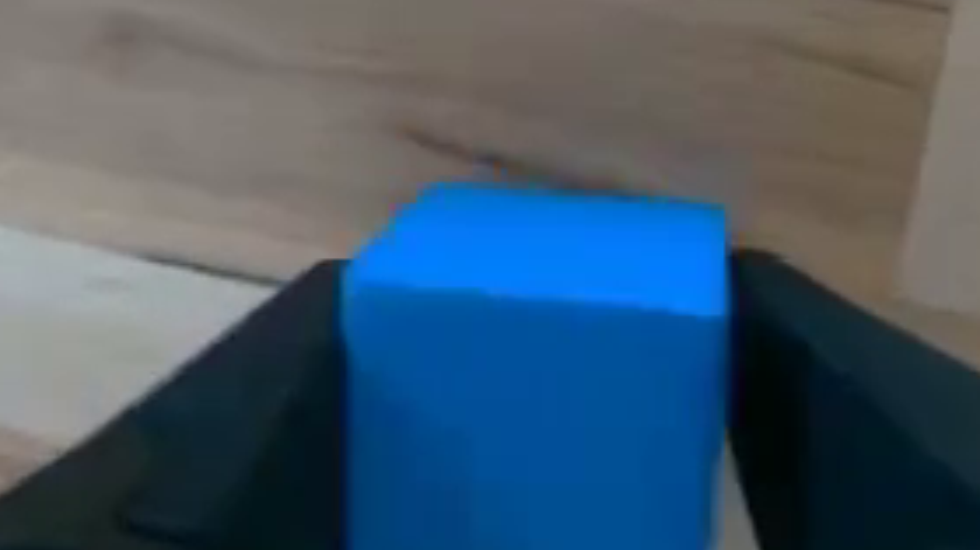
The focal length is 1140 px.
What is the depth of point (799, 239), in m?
0.108
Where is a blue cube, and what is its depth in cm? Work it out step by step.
Location: (537, 404)
Edges: (348, 416), (722, 435)
Size in the image = √((722 - 348)² + (435 - 416)²) = 374 px
Real size ≈ 2.9 cm
Depth = focal length · real size / size in the image = 1140 · 2.9 / 374 = 8.8 cm
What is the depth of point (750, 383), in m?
0.093
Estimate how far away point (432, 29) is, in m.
0.115
